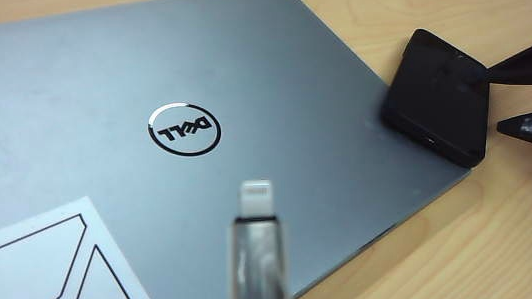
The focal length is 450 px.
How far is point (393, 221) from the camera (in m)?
0.27
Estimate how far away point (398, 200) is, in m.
0.28
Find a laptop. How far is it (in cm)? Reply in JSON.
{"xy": [139, 109], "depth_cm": 26.0}
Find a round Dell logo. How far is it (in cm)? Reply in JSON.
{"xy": [182, 128], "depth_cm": 26.1}
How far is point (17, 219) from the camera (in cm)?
20.1
